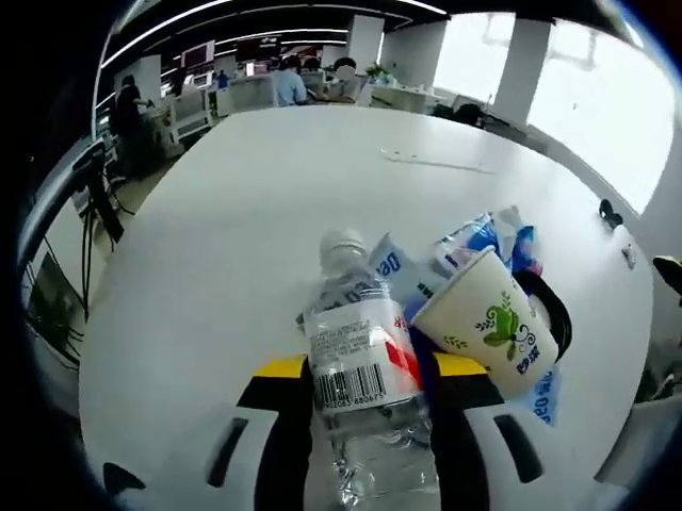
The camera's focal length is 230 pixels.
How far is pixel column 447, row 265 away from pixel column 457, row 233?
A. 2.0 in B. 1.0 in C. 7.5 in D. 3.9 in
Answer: A
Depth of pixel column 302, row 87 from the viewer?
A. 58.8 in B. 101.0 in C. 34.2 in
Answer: A
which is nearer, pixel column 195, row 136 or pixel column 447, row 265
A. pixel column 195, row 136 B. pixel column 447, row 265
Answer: B
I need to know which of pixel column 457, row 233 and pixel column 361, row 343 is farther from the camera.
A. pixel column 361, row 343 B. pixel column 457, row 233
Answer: B
